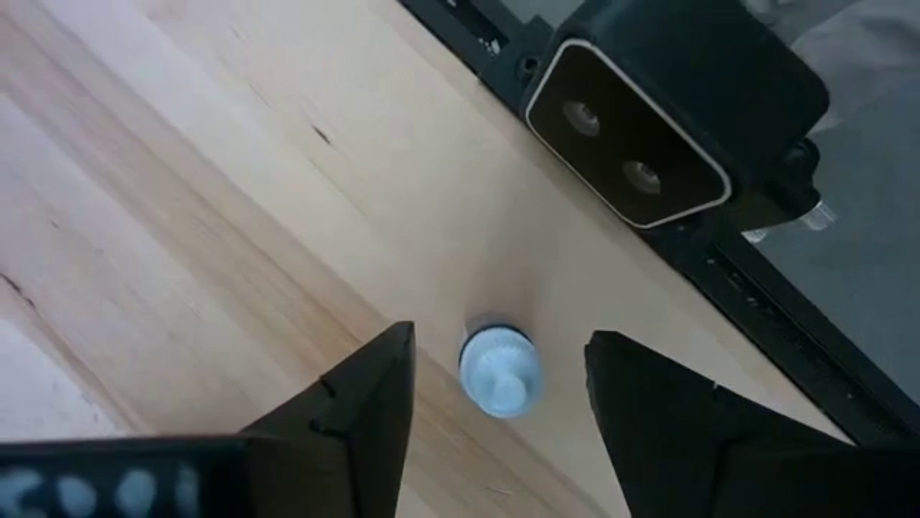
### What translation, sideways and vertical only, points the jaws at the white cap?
0.2 centimeters to the left, 0.5 centimeters down

